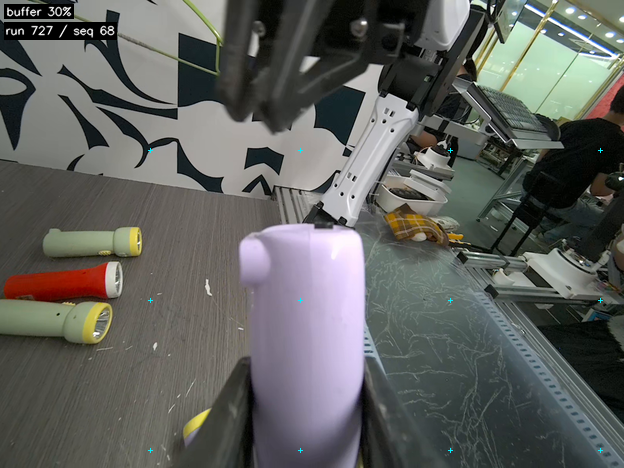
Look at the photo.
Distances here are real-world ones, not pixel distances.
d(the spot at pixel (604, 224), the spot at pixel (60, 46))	53.2 inches
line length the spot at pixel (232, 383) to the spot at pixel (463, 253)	32.6 inches
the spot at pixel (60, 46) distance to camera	18.6 inches
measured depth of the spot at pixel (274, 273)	2.6 inches
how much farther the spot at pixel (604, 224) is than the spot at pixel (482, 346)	7.8 inches
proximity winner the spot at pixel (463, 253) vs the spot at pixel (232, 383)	The spot at pixel (232, 383)
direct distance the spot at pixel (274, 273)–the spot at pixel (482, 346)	24.8 inches
